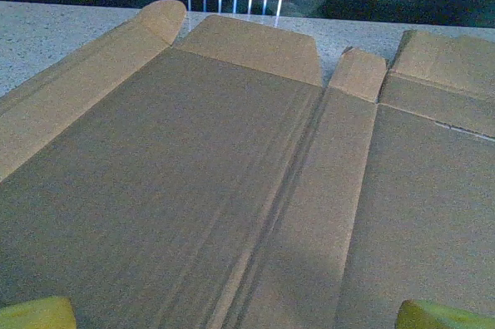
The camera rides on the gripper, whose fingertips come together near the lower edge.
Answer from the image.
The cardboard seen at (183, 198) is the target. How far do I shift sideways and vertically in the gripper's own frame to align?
left by 0.032 metres; down by 0.022 metres
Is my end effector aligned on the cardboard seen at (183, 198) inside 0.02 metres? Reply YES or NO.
NO
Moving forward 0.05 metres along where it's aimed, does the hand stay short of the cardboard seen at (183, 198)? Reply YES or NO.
YES
